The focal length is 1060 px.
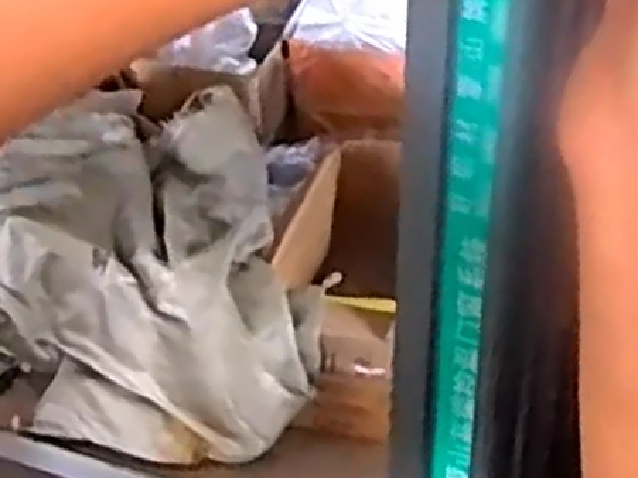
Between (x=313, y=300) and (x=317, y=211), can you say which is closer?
(x=313, y=300)

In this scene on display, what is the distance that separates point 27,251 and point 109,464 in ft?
0.838

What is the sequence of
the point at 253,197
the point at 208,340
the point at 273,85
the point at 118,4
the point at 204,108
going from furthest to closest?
the point at 273,85, the point at 204,108, the point at 253,197, the point at 208,340, the point at 118,4

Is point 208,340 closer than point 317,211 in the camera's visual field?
Yes

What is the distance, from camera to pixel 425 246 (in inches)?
20.25

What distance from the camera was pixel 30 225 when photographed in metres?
1.213

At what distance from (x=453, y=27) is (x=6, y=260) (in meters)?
0.835

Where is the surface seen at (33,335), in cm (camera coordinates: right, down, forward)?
(-32.2, 10.9, 118.3)

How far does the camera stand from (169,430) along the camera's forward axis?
1.093 metres

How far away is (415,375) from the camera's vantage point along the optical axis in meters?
0.556

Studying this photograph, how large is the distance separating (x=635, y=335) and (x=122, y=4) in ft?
0.450

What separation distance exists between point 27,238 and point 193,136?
0.245m

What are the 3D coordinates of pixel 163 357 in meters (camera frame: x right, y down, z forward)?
(-0.158, 0.120, 1.074)

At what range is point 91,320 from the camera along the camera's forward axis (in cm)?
111.6

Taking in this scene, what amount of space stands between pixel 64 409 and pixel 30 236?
0.206m

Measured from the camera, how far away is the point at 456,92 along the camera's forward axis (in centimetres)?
46.7

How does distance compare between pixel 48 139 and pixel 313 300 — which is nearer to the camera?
pixel 313 300

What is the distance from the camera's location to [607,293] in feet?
0.819

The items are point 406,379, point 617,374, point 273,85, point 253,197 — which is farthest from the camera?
point 273,85

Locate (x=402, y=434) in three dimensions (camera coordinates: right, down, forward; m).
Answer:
(0.045, 0.107, 0.581)

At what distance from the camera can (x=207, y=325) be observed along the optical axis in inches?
40.91

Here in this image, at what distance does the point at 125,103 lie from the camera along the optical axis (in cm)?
152.3

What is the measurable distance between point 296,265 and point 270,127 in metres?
0.442
